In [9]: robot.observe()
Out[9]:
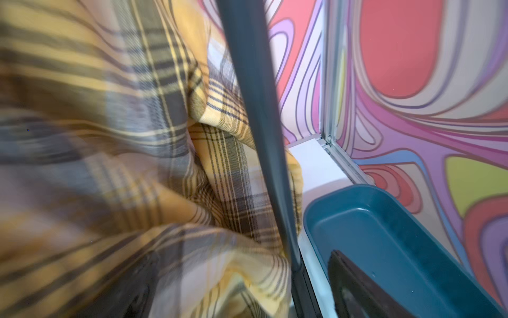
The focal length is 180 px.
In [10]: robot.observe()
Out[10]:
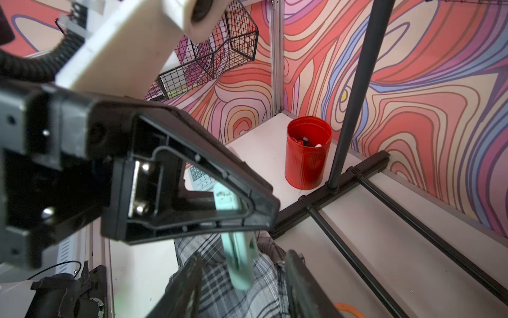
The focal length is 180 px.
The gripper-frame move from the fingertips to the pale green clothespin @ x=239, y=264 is 4 millimeters to the left, 6 millimeters down and 2 millimeters forward.
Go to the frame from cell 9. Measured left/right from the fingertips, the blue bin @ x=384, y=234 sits 264 millimeters to the right.
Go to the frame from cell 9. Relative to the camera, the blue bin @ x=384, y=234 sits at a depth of 338 millimeters.
